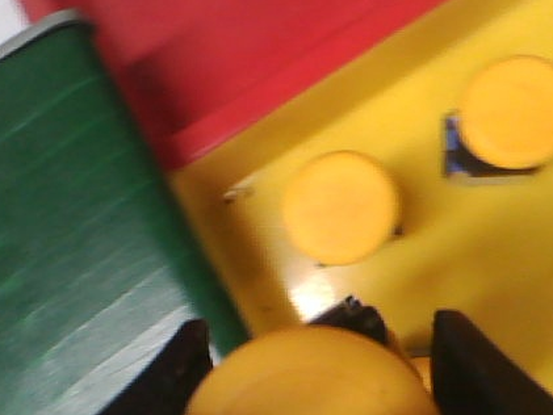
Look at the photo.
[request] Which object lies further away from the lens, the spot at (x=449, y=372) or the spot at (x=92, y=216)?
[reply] Between the spot at (x=449, y=372) and the spot at (x=92, y=216), the greater distance from the camera belongs to the spot at (x=92, y=216).
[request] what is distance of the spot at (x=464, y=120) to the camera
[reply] In camera coordinates, the spot at (x=464, y=120) has a depth of 20.5 cm.
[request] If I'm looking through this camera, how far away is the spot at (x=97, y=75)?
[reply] The distance from the camera to the spot at (x=97, y=75) comes out to 23.7 cm.
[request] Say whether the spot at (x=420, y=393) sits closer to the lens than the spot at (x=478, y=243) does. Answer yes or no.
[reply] Yes.
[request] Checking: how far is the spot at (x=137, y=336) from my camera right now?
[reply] The distance from the camera to the spot at (x=137, y=336) comes out to 21.8 cm.
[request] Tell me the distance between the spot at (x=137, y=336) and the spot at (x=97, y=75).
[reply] Measured in 3D, the distance from the spot at (x=137, y=336) to the spot at (x=97, y=75) is 9.4 cm.
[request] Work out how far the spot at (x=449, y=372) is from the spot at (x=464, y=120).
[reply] The direct distance between the spot at (x=449, y=372) and the spot at (x=464, y=120) works out to 12.5 cm.
